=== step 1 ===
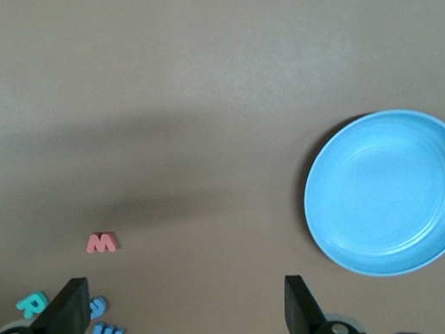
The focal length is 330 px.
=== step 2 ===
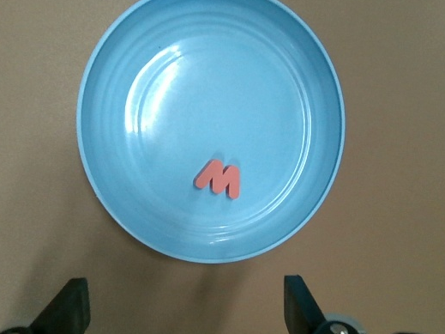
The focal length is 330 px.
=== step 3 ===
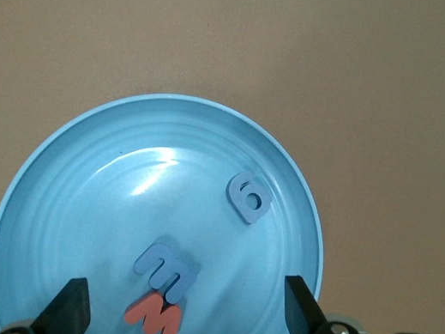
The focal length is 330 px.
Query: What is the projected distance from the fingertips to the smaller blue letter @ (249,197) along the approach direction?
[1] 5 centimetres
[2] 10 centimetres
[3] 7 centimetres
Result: [3] 7 centimetres
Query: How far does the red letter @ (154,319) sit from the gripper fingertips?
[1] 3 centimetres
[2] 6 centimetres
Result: [2] 6 centimetres
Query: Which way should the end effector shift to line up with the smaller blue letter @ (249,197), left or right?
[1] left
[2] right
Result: [2] right
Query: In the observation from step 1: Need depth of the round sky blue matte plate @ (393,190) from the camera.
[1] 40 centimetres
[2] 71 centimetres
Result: [1] 40 centimetres
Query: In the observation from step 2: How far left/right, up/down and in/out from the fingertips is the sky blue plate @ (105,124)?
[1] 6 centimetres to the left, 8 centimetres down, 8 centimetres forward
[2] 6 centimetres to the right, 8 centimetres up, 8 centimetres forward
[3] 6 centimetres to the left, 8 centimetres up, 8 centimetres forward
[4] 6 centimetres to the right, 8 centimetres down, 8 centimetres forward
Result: [3] 6 centimetres to the left, 8 centimetres up, 8 centimetres forward
